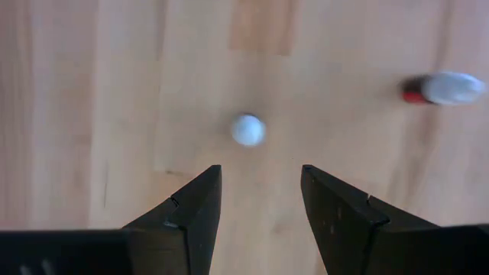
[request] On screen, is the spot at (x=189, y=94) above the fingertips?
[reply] Yes.
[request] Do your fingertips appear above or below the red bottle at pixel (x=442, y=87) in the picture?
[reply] In the picture, the fingertips are below the red bottle at pixel (x=442, y=87).
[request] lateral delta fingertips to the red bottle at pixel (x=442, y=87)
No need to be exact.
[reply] I'd say 4 inches right.
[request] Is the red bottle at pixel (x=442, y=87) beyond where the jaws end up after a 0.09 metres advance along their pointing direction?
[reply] No
